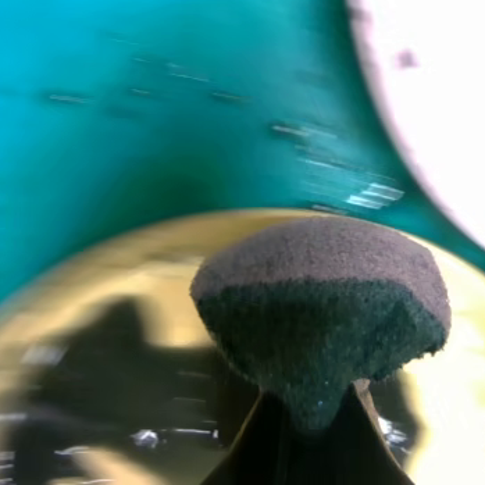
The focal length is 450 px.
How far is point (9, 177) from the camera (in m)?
0.123
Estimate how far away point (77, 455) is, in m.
0.139
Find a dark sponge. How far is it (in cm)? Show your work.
Location: (320, 298)
Edges: (274, 227), (377, 379)
Span in pixels = sqrt((377 - 274)^2 + (379 - 227)^2) = 184 px
Real span: about 3.5 cm
Distance from the camera = focal length * real span / span in pixels = 450 * 3.5 / 184 = 8.6 cm
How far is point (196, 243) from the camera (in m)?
0.129
